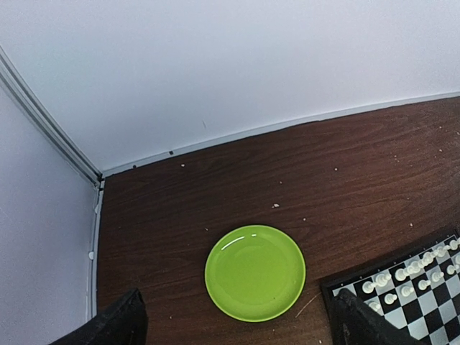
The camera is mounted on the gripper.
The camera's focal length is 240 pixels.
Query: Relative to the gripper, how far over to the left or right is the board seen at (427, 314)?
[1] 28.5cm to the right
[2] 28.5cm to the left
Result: [1] 28.5cm to the right
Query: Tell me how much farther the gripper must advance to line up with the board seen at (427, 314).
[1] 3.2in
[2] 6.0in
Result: [1] 3.2in
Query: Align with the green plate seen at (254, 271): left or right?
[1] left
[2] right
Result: [2] right
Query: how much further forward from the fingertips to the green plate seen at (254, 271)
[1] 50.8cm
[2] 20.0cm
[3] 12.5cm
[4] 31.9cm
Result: [2] 20.0cm
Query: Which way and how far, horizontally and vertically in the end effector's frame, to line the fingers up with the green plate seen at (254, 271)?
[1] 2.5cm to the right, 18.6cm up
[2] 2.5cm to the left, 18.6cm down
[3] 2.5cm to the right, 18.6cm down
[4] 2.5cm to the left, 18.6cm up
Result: [3] 2.5cm to the right, 18.6cm down
